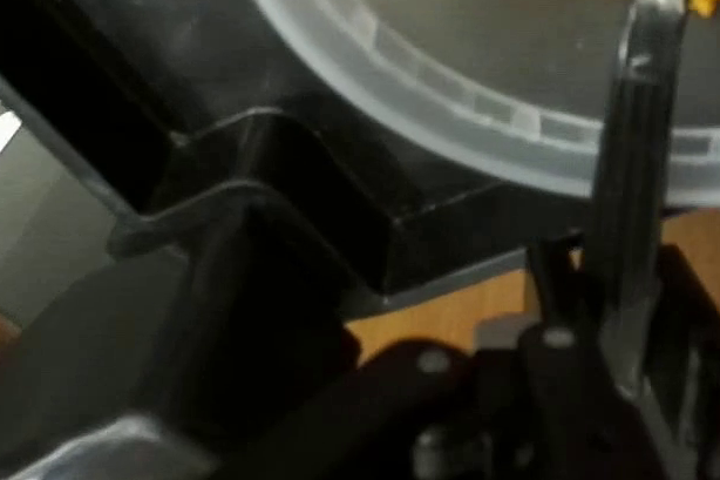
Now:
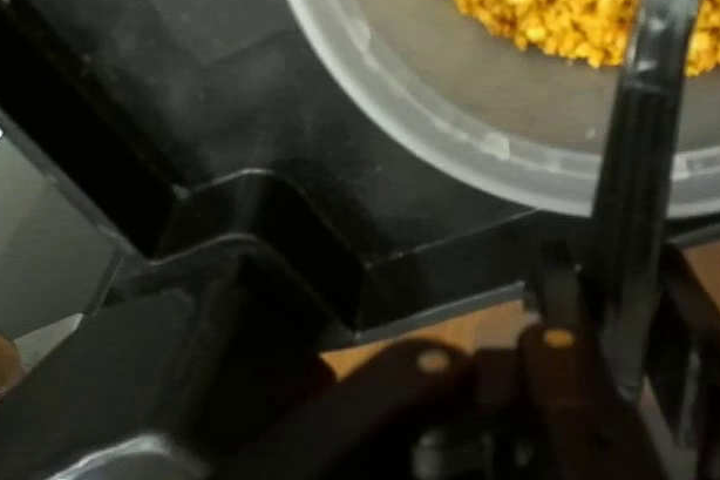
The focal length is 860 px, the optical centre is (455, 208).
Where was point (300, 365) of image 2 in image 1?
[321, 332]
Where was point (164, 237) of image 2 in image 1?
[159, 189]
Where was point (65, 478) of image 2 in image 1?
[39, 471]
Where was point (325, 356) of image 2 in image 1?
[349, 325]
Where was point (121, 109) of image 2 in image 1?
[104, 41]
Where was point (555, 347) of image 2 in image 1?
on the gripper
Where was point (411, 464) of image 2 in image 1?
on the gripper
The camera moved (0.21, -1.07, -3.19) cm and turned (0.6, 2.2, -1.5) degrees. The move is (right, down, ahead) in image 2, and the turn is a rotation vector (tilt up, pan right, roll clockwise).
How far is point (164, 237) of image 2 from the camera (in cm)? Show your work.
In image 1: (159, 189)
Lens distortion: small
Without the rotation = (159, 189) rotated by (-0.6, -2.2, 1.5) degrees = (122, 190)
Parallax in y = 190 - 237 = -47 px
Pixels from centre = 190 - 208 = -18 px
Depth = (focal length * move down - pixels from centre * move ahead) / parallax = (860 * (-1.07) - (-18) * (-3.19)) / (-47) = (-920.2 - 57.42) / (-47) = -977.62 / (-47) = 20.8 cm
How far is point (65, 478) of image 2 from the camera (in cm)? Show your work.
In image 1: (39, 471)
Lens distortion: small
Without the rotation = (39, 471) rotated by (-0.6, -2.2, 1.5) degrees = (-11, 475)
Parallax in x = -11 - 65 = -76 px
Pixels from centre = -11 - 455 = -466 px
Depth = (focal length * move right - pixels from centre * move ahead) / parallax = (860 * 0.21 - (-466) * (-3.19)) / (-76) = (180.6 - 1486.54) / (-76) = -1305.94 / (-76) = 17.2 cm
